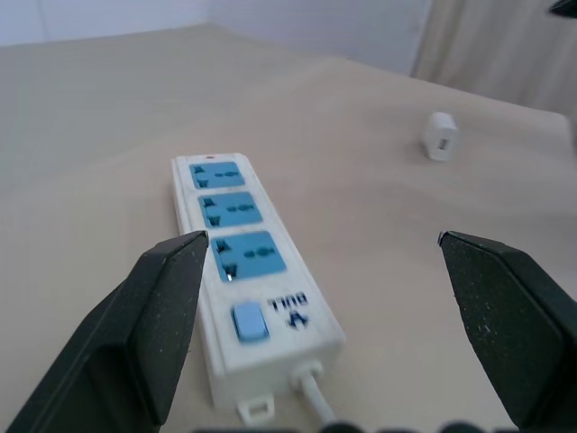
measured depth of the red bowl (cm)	Not in frame.
depth reading for the point at <134, 399> (cm)	7
switch pixel	<248, 321>
the point at <126, 231>/the point at <486, 356> farther from lens	point at <126, 231>
